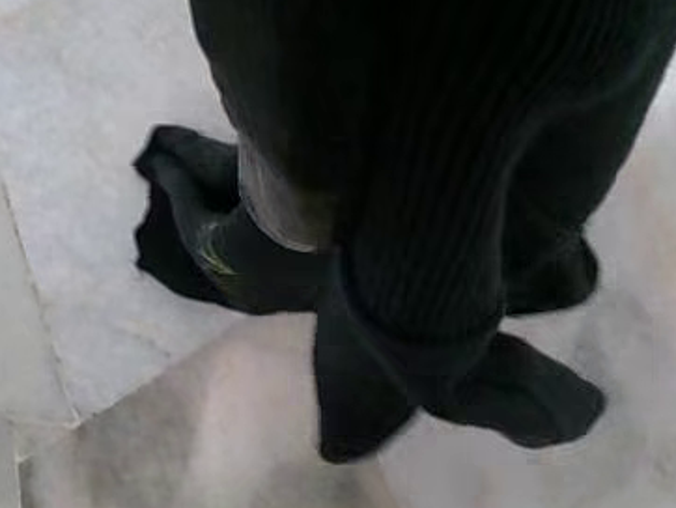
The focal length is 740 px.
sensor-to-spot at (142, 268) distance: 59.4 centimeters
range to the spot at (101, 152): 59.8 centimeters
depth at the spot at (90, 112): 60.0 centimeters
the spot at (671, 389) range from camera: 57.5 centimeters
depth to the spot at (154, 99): 59.8 centimeters
